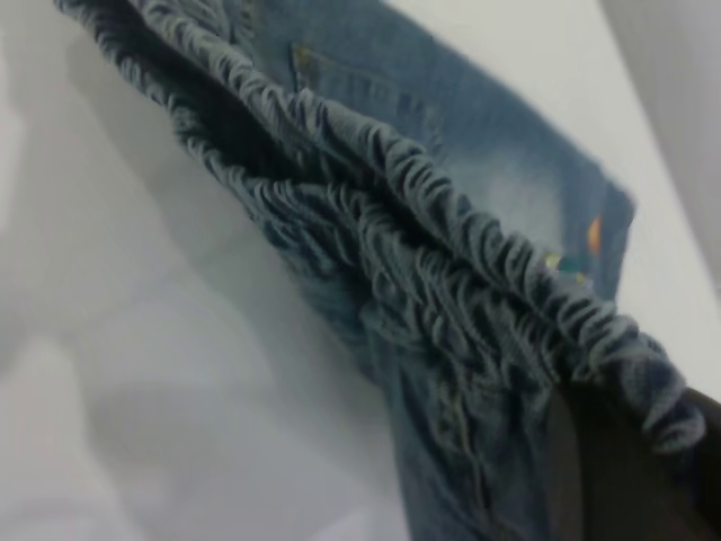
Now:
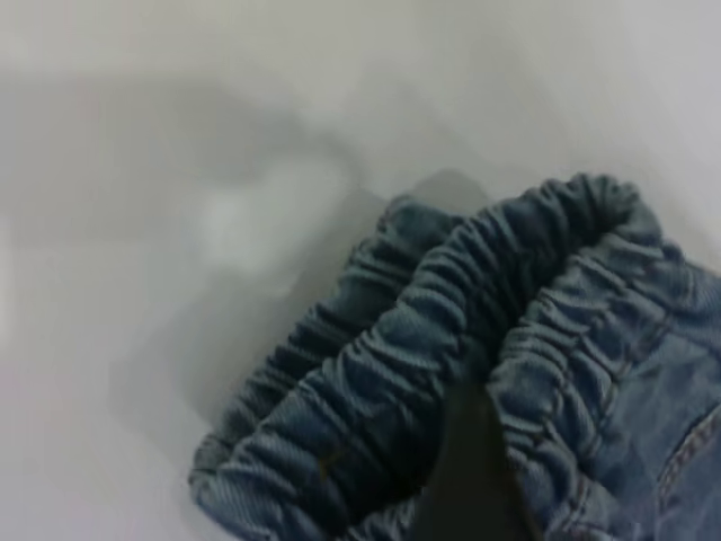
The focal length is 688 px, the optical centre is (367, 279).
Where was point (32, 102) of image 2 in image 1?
out of view
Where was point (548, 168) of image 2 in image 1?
out of view
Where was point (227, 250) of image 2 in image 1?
out of view
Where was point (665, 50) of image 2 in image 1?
out of view
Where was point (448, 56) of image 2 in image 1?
out of view
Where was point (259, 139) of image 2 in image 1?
out of view
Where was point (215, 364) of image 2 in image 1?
out of view
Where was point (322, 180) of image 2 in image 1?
out of view
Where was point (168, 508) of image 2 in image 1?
out of view
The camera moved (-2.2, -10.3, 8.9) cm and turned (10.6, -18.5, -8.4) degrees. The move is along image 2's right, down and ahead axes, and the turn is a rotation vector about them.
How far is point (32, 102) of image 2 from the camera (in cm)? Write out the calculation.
Match in image 1: out of view, so can't triangulate
Depth ≈ 16.3 cm
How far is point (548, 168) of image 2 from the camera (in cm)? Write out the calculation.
Match in image 1: out of view, so can't triangulate
Depth ≈ 22.7 cm
